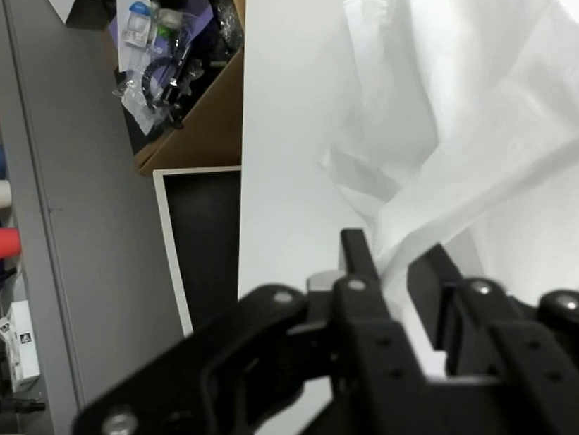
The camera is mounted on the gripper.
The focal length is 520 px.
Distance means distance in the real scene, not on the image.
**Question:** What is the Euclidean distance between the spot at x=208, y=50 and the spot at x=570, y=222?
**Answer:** The distance is about 99.7cm.

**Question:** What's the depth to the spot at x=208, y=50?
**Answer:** I'd say 112.3cm.

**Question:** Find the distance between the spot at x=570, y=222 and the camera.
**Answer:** 25.0cm, roughly.

